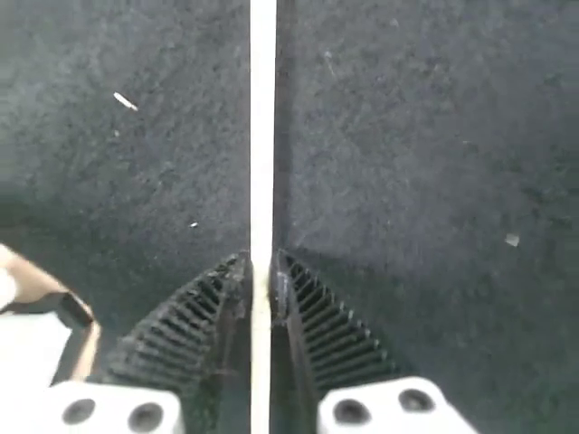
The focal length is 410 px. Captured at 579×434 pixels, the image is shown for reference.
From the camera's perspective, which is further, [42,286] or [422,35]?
[42,286]

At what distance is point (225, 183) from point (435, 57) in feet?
0.238

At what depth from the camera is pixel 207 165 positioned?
130mm

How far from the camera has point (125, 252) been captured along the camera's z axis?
14.0 cm

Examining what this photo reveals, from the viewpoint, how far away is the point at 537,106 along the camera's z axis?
120mm

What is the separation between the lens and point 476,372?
0.149 metres

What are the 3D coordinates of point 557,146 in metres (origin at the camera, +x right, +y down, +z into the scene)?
(0.082, -0.020, 0.124)

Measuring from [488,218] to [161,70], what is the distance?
0.111 metres

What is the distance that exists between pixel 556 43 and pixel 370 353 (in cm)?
10.0

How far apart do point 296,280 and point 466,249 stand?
0.059 m

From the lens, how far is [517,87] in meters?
0.119

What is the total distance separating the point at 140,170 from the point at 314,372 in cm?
8.3

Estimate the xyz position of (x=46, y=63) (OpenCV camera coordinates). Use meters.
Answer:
(-0.071, -0.044, 0.123)

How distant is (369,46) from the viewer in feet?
0.385

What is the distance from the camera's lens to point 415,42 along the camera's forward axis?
117mm

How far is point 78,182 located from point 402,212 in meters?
0.105

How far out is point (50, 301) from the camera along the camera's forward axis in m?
0.151

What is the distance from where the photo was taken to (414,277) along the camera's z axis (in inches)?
5.47

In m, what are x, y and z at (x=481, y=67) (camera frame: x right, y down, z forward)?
(0.056, -0.041, 0.118)
